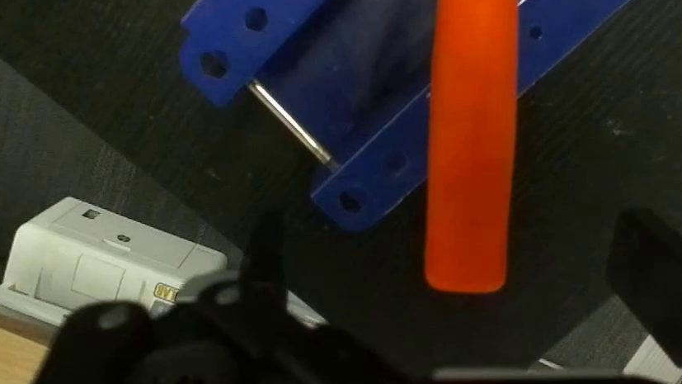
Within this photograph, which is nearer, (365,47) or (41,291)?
(365,47)

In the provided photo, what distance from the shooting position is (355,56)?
0.922ft

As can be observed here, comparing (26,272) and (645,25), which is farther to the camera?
(26,272)

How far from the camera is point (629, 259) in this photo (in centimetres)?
15.0

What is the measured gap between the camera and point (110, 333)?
4.10 inches

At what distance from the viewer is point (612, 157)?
0.29 meters

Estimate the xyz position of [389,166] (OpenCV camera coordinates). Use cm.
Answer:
(1.8, -1.0, 22.6)

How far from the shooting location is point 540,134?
28.8cm

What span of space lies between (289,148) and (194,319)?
0.19 m

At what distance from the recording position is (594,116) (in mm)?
284

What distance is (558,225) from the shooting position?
30.3 centimetres

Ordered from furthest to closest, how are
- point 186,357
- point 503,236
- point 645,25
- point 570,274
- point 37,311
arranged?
point 37,311 → point 570,274 → point 645,25 → point 503,236 → point 186,357

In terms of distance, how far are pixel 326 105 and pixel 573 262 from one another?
0.15 meters

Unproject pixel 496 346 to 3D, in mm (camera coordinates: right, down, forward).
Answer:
(86, 85, 330)

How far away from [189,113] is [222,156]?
0.03 m

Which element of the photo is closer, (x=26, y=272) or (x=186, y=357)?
(x=186, y=357)

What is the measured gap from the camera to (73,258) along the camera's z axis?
1.18 m

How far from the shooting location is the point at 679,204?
295 mm

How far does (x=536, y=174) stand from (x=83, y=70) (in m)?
0.23

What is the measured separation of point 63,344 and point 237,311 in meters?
0.03

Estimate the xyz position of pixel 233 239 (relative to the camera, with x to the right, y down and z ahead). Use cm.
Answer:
(-5.7, 2.5, 32.1)

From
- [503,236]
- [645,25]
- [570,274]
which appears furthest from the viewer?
[570,274]

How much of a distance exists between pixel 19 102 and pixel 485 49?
1318mm
